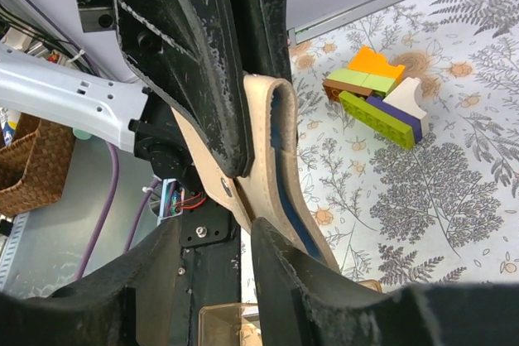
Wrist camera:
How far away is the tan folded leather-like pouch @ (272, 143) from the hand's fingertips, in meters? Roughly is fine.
0.06 m

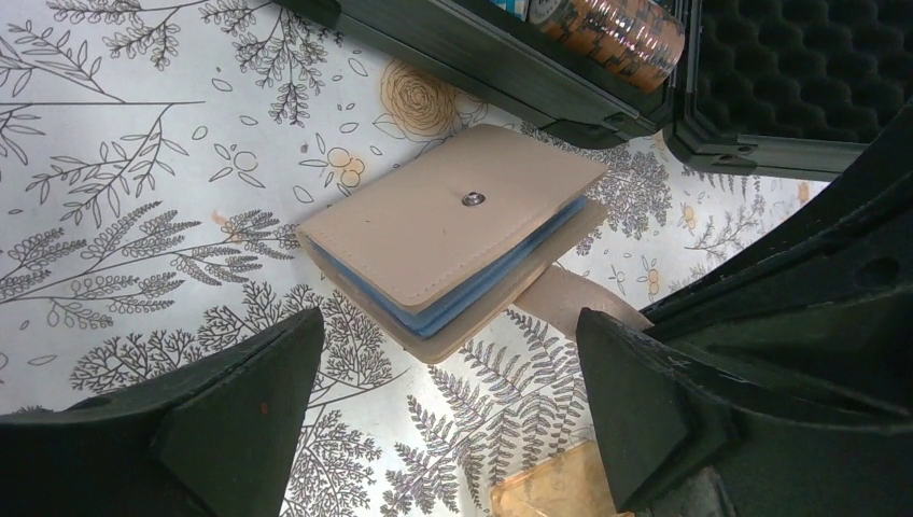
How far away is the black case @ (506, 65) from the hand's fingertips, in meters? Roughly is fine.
0.11 m

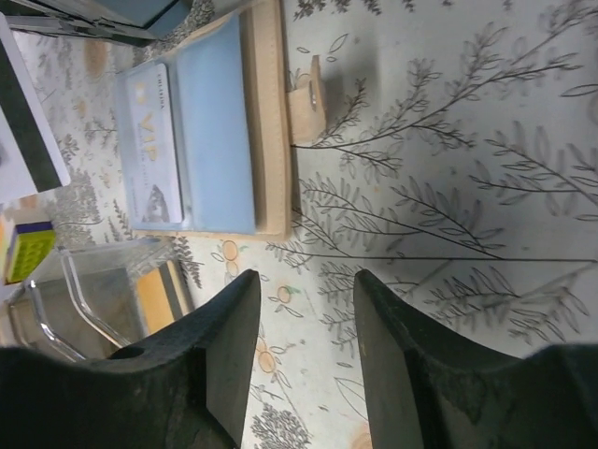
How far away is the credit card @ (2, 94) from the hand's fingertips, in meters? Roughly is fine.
0.18 m

